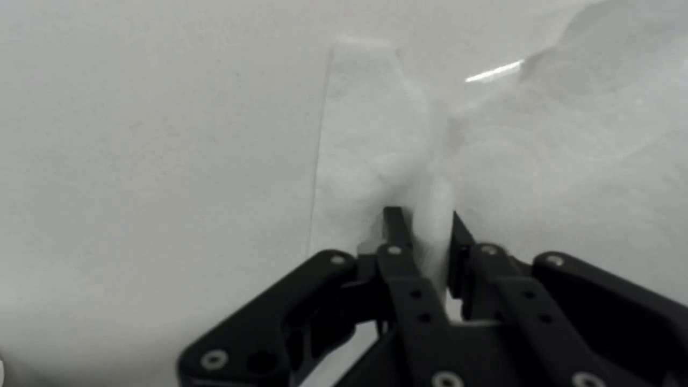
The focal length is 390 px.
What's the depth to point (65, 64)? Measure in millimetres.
157 mm

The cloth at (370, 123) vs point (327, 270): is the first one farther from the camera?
yes

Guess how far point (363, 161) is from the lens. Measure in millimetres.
166 mm

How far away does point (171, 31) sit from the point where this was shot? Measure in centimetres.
15.4 cm

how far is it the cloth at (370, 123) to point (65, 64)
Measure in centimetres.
12.4 cm

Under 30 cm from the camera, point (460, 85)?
yes

